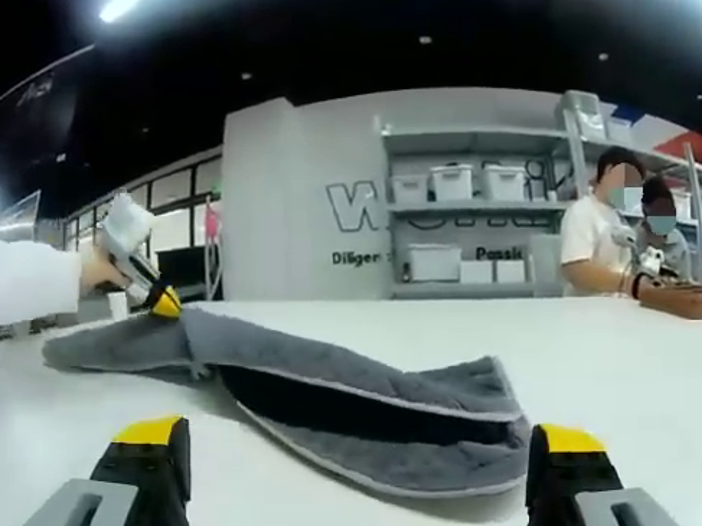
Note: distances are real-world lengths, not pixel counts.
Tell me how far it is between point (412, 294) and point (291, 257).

Roughly 1.21 m.

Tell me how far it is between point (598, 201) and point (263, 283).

Roughly 2.76 m.

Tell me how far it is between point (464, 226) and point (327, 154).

Roughly 1.45 m.

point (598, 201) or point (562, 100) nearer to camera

Point (598, 201).

